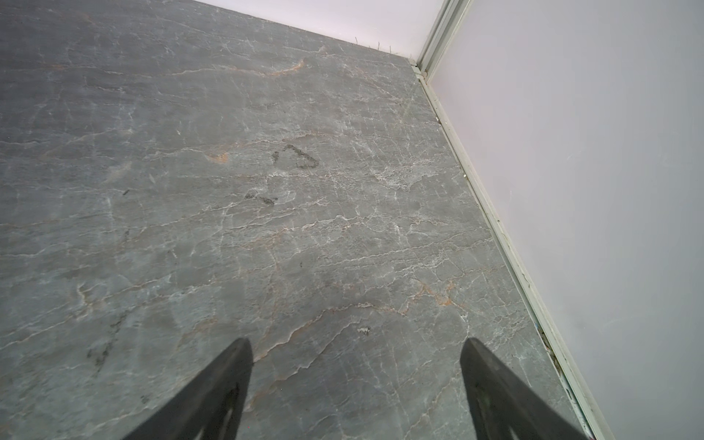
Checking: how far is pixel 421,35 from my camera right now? 0.486m
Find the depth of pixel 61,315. 0.152m
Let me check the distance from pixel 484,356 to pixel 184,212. 0.230m
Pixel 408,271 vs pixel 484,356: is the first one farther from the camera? Yes
